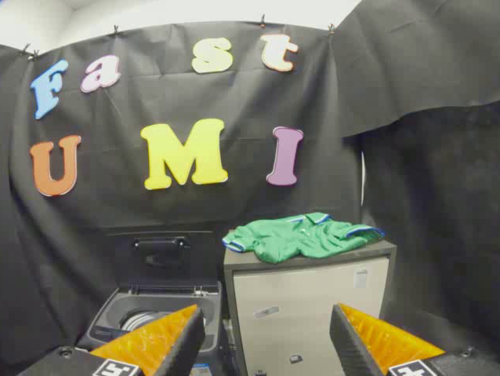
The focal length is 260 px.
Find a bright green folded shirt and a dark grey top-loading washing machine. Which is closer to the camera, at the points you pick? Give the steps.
Bright green folded shirt: at (298, 236), depth: about 61.6 cm
Dark grey top-loading washing machine: at (153, 312), depth: about 76.4 cm
Comparison: 61.6 < 76.4
Answer: bright green folded shirt
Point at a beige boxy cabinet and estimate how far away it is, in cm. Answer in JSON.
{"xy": [304, 333], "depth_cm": 60.2}
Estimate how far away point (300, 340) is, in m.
0.607
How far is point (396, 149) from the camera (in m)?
0.907
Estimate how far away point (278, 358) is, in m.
0.609
